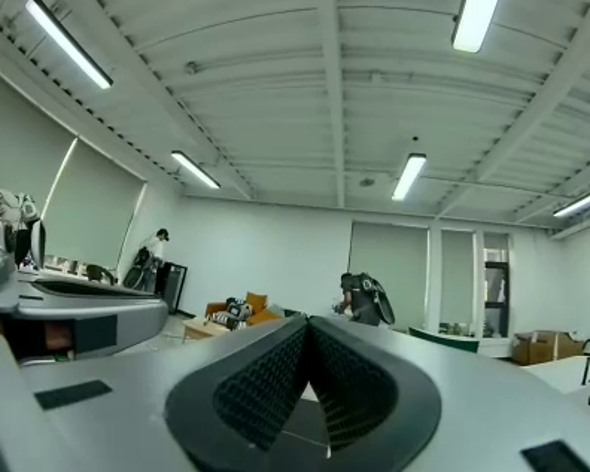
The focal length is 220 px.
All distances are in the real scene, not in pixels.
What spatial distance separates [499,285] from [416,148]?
3.668 meters

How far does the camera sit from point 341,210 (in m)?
4.359

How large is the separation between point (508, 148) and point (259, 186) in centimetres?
401.4

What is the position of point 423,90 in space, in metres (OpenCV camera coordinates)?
(1.120, -1.249, 1.530)

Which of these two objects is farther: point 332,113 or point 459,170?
point 459,170

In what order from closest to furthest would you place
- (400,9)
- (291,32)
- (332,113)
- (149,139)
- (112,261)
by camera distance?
(400,9), (291,32), (332,113), (149,139), (112,261)

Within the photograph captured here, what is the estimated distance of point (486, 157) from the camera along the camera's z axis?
210.6cm

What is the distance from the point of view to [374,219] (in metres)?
4.245

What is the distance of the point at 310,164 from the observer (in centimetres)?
323.7

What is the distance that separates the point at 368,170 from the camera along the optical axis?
3033 mm

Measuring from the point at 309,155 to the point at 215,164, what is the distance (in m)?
1.460

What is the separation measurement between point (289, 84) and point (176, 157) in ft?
6.169

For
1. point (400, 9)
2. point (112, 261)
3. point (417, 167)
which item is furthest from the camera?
point (112, 261)

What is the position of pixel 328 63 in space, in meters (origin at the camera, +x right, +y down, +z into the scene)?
(0.234, -1.252, 1.344)

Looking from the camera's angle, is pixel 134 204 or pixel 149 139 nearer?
pixel 149 139

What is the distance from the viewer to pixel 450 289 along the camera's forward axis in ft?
12.384

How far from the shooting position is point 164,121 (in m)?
2.638

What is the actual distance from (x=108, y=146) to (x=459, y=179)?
18.789ft

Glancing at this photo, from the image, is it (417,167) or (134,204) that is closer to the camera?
(417,167)

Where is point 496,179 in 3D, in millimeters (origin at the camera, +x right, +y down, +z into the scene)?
(2918, -743, 2489)

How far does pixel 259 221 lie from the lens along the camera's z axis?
4.616 m

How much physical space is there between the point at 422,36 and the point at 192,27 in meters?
1.772

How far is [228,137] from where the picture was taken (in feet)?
9.404
